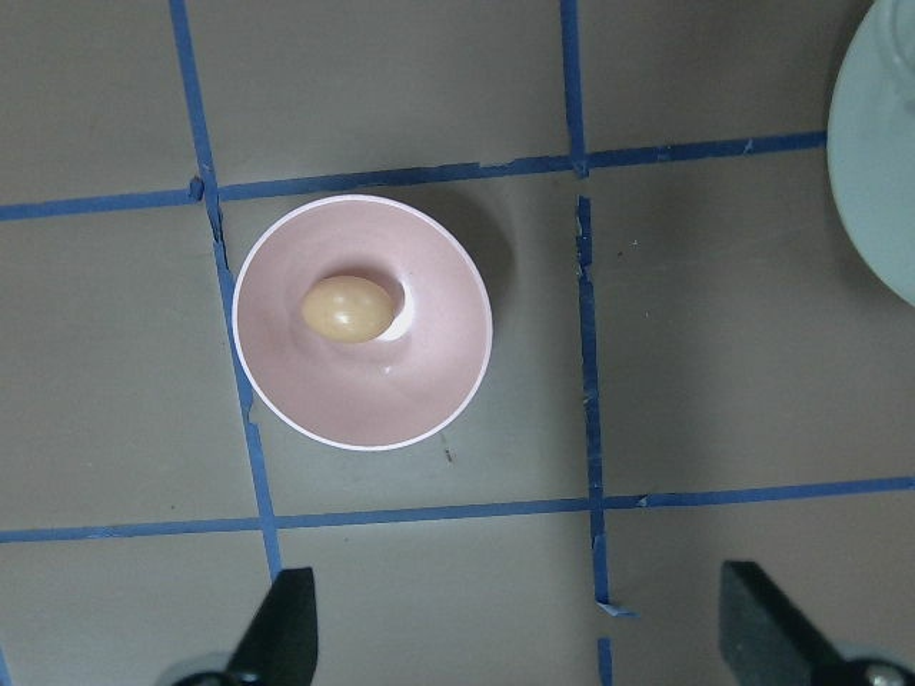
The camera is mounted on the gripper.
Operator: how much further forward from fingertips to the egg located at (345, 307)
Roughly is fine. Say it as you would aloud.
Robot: Twenty-five centimetres
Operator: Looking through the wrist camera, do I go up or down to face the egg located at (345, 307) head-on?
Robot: Up
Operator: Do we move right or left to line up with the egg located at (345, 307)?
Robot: Left
